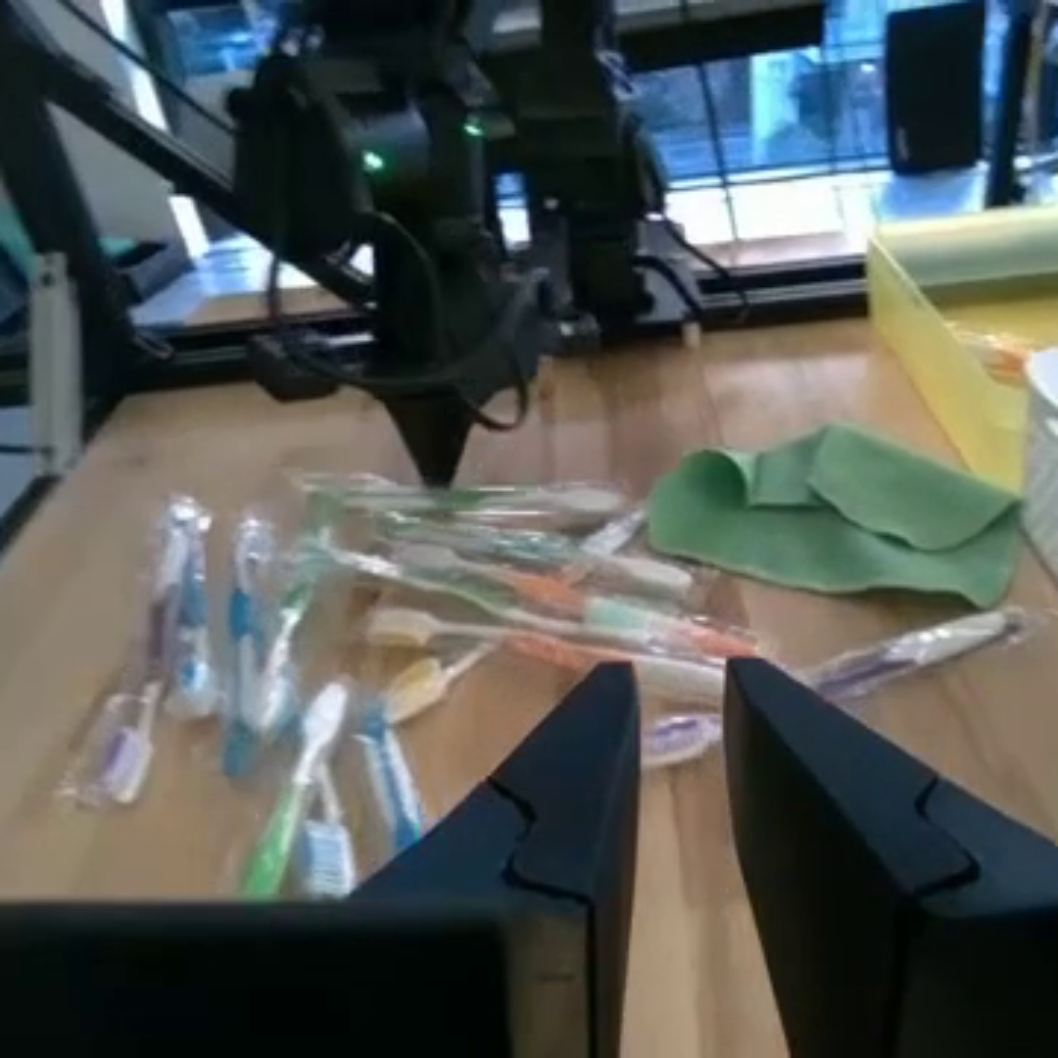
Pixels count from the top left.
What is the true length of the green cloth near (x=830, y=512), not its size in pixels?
Maybe 17.8 cm.
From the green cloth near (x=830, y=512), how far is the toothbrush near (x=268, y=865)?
Roughly 30.3 cm.
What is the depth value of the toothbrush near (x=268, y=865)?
Somewhere near 33.3 cm.
